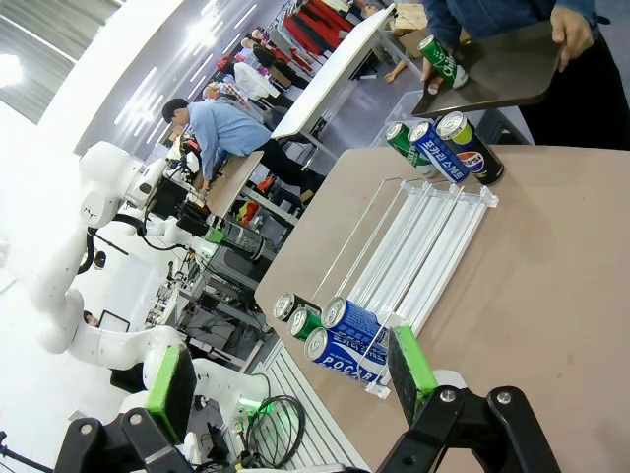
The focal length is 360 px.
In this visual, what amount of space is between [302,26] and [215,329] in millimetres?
3447

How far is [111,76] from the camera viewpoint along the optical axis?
10.553 feet

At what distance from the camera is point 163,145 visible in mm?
4023

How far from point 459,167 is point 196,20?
4.348 metres

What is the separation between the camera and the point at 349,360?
512 millimetres

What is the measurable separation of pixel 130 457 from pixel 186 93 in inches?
185.25

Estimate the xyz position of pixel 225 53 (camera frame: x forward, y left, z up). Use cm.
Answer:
(407.6, 115.9, 245.8)

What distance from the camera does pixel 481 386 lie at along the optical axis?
0.409m

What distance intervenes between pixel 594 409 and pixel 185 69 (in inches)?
184.51

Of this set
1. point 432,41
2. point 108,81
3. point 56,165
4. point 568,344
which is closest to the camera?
point 568,344

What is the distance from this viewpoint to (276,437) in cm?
89.5

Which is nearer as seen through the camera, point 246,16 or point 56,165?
point 56,165

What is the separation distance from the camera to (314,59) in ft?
12.621

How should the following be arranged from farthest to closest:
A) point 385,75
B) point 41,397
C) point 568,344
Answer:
point 385,75 > point 41,397 > point 568,344

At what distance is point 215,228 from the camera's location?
72.6 centimetres

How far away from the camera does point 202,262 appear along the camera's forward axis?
2.737 meters

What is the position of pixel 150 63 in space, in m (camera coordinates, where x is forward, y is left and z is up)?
(3.513, 1.943, 2.115)

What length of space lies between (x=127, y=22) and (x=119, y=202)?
3970mm

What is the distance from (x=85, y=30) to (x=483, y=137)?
14.172ft

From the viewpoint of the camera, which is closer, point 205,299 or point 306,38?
point 205,299

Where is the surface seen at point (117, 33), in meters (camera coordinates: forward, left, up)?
(3.165, 2.285, 2.420)

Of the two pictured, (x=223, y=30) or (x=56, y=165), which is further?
(x=223, y=30)

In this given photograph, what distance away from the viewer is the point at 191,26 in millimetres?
3637
